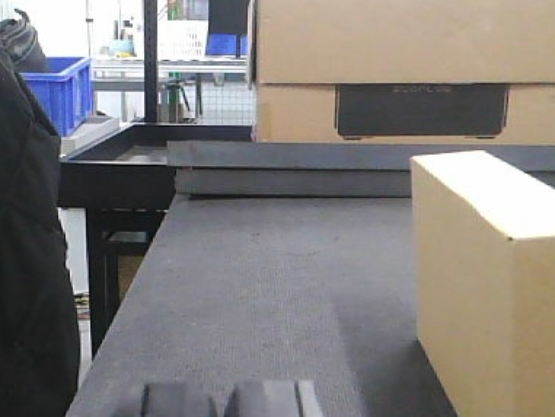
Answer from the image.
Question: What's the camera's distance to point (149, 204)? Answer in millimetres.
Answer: ~1544 millimetres

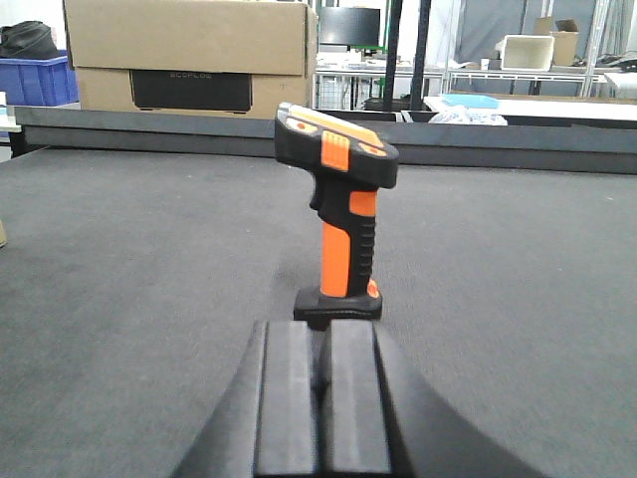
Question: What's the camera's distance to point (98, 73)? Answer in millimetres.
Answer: ~1039 millimetres

